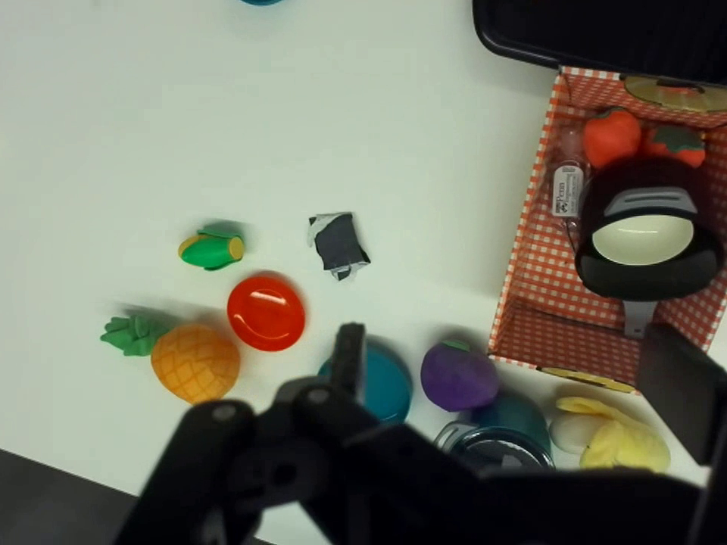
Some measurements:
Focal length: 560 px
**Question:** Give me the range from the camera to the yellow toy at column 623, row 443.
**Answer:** 54.0 centimeters.

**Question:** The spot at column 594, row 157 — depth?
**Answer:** 47.8 centimeters, roughly.

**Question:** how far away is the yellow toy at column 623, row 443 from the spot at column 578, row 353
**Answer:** It's about 11.2 centimeters.

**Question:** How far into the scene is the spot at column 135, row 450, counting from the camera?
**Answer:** 81.7 centimeters or so.

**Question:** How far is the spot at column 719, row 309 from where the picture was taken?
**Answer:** 43.9 centimeters, roughly.

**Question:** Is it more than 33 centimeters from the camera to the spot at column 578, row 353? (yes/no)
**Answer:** Yes.

